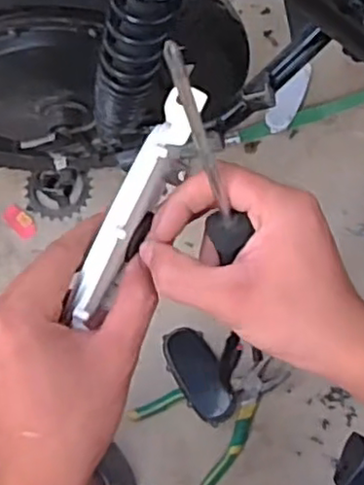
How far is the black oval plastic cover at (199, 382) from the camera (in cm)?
81.0
